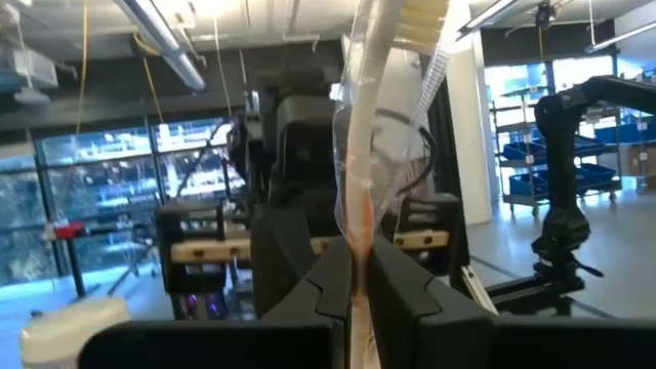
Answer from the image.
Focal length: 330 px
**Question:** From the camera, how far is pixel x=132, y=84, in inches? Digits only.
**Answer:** 156.6

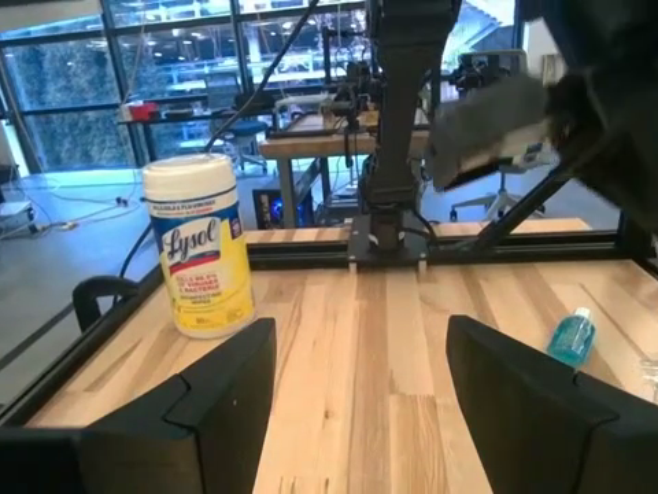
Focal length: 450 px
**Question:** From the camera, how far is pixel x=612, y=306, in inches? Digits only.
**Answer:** 21.4

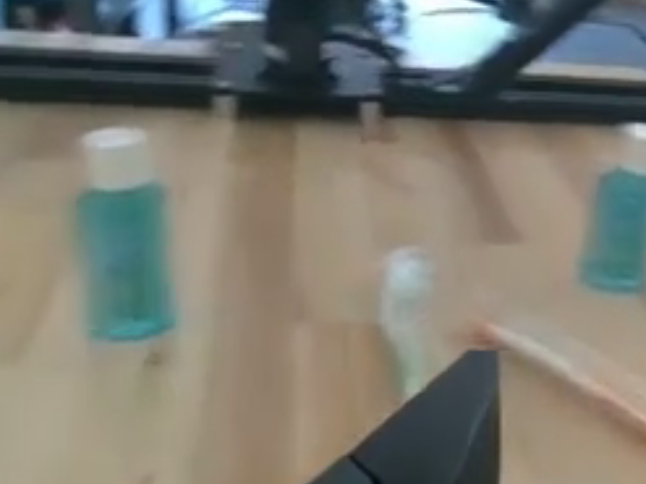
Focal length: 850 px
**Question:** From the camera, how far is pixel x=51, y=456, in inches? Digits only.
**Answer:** 13.1

